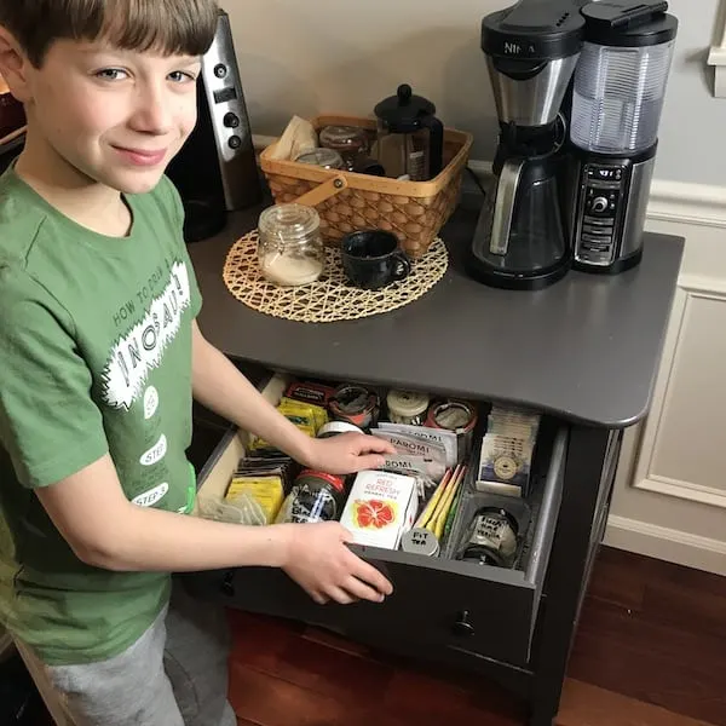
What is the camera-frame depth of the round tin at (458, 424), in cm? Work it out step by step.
Edge pixels: (459, 400), (460, 459)
Physical size across the view ≈ 8.0 cm
Size in pixels = √((460 - 459)² + (459 - 400)²) = 59 px
Focal length ≈ 850 px
Distance from the camera = focal length · physical size / size in pixels = 850 · 8.0 / 59 = 115.3 cm
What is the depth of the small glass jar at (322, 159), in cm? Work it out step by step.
Edge pixels: (297, 154), (343, 165)
Physical size across the view ≈ 7.3 cm
Size in pixels = √((343 - 297)² + (165 - 154)²) = 47 px
Distance from the camera = focal length · physical size / size in pixels = 850 · 7.3 / 47 = 132.0 cm
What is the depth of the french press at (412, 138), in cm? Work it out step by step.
Edge pixels: (407, 83), (407, 178)
Physical size across the view ≈ 14.2 cm
Size in pixels = 178 - 83 = 95 px
Distance from the camera = focal length · physical size / size in pixels = 850 · 14.2 / 95 = 127.1 cm
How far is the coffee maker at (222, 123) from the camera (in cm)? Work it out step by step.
Edge pixels: (219, 10), (256, 204)
Physical size across the view ≈ 32.0 cm
Size in pixels = √((256 - 219)² + (204 - 10)²) = 197 px
Distance from the camera = focal length · physical size / size in pixels = 850 · 32.0 / 197 = 138.1 cm
